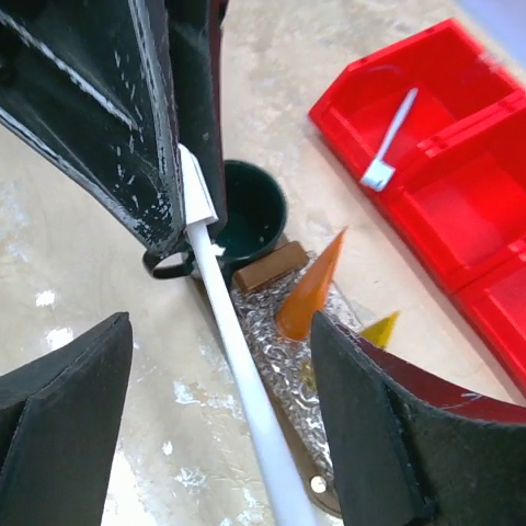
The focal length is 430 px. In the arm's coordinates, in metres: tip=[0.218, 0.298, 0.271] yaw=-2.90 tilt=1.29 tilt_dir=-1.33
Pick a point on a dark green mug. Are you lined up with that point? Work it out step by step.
Dark green mug: at (255, 203)
Going straight down, the gripper lands at: (220, 321)
Offset right in the picture ≈ 0.032 m
Offset up in the picture ≈ 0.161 m
Picture right, in the arm's axes = (cos(yaw), sin(yaw)) = (cos(-2.90), sin(-2.90)) = (-0.971, -0.239)
Picture up, in the arm's axes = (-sin(yaw), cos(yaw)) = (0.239, -0.971)
Move = offset right × picture right + offset up × picture up = 0.032 × (-0.971, -0.239) + 0.161 × (0.239, -0.971) = (0.007, -0.164) m
Target = tip + move = (0.218, 0.298) + (0.007, -0.164) = (0.225, 0.134) m
Length of the move = √(0.007² + (-0.164)²) = 0.164 m
Lined up (within 0.02 m)? 0.164 ≥ 0.02, so no
